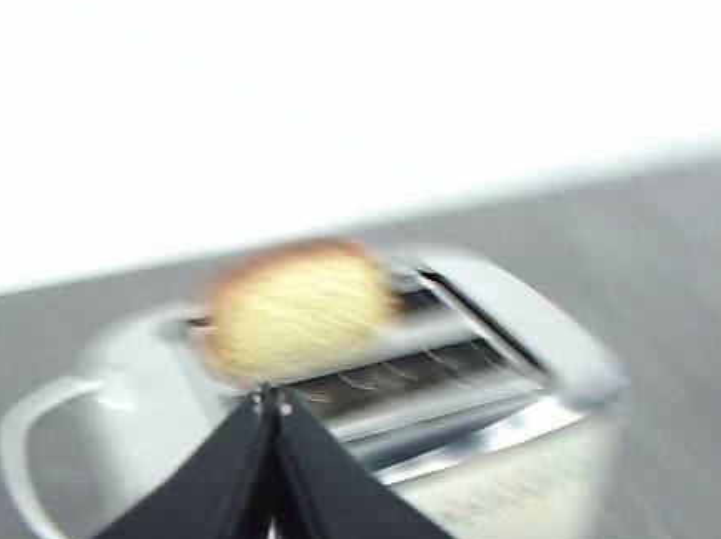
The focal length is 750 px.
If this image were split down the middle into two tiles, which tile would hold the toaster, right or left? Right.
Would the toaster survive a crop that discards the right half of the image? No.
